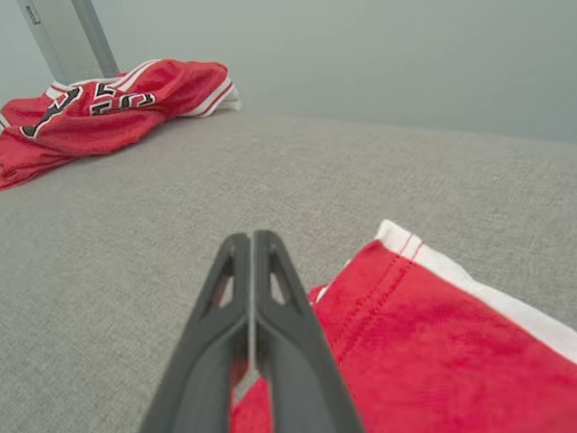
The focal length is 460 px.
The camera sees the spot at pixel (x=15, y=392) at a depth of 23.0 cm.
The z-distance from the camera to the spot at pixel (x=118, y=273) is 28.7 cm.
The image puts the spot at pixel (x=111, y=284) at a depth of 28.1 cm.
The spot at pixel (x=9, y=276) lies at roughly 31.3 cm from the camera.
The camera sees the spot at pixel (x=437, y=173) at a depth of 31.9 cm.
